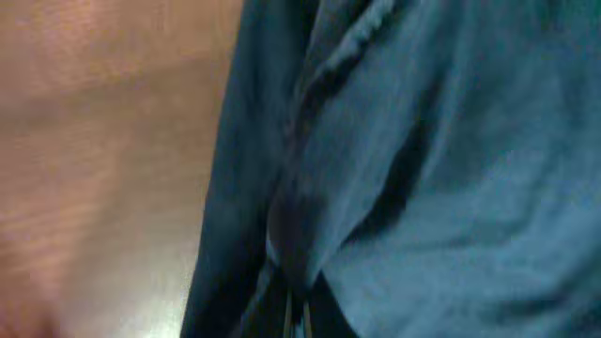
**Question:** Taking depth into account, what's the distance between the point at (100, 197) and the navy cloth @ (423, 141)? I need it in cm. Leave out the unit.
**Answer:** 17.1

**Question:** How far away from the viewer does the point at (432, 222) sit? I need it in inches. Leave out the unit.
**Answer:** 6.7

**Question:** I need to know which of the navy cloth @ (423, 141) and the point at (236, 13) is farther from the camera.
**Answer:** navy cloth @ (423, 141)

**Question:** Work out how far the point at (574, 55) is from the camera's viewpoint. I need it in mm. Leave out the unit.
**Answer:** 159

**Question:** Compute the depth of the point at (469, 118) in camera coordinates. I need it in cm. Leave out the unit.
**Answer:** 16.6

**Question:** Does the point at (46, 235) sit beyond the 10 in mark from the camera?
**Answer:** no

